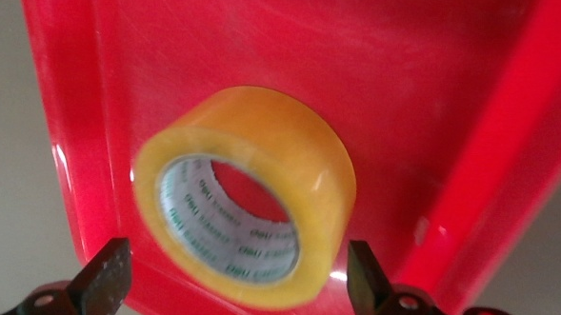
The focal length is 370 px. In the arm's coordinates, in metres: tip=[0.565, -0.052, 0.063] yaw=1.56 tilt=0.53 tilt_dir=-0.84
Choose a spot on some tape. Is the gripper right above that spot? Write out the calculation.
Tape: pixel (261, 263)
Where the gripper would land: (289, 172)
Error right in the picture ≈ -0.004 m
Error up in the picture ≈ -0.040 m
Picture right, in the arm's axes = (cos(yaw), sin(yaw)) = (cos(1.56), sin(1.56)) = (0.011, 1.000)
Picture up, in the arm's axes = (-sin(yaw), cos(yaw)) = (-1.000, 0.011)
Move = error right · picture right + error up · picture up = -0.004 · (0.011, 1.000) + (-0.040) · (-1.000, 0.011) = (0.040, -0.004) m
New position = tip + move = (0.565, -0.052) + (0.040, -0.004) = (0.605, -0.056) m
Length of the move = √(0.040² + (-0.004)²) = 0.040 m
Lined up (within 0.02 m)? 0.040 ≥ 0.02, so no
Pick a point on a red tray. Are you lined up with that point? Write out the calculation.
Red tray: pixel (403, 8)
Where the gripper would land: (289, 172)
Error right in the picture ≈ 0.050 m
Error up in the picture ≈ 0.098 m
Picture right, in the arm's axes = (cos(yaw), sin(yaw)) = (cos(1.56), sin(1.56)) = (0.011, 1.000)
Picture up, in the arm's axes = (-sin(yaw), cos(yaw)) = (-1.000, 0.011)
Move = error right · picture right + error up · picture up = 0.050 · (0.011, 1.000) + 0.098 · (-1.000, 0.011) = (-0.097, 0.051) m
New position = tip + move = (0.565, -0.052) + (-0.097, 0.051) = (0.468, -0.001) m
Length of the move = √((-0.097)² + 0.051²) = 0.110 m
Lined up (within 0.02 m)? 0.110 ≥ 0.02, so no
